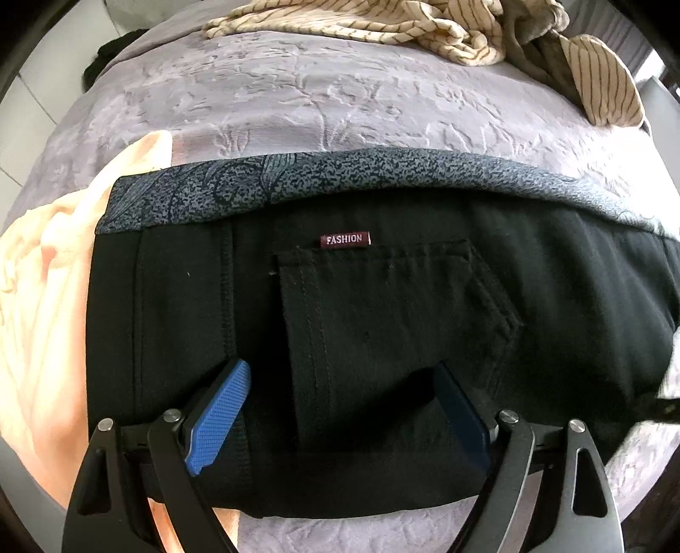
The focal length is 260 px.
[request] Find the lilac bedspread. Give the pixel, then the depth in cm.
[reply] 297,98, 17.8 centimetres
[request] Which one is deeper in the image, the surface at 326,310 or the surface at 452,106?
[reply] Looks like the surface at 452,106.
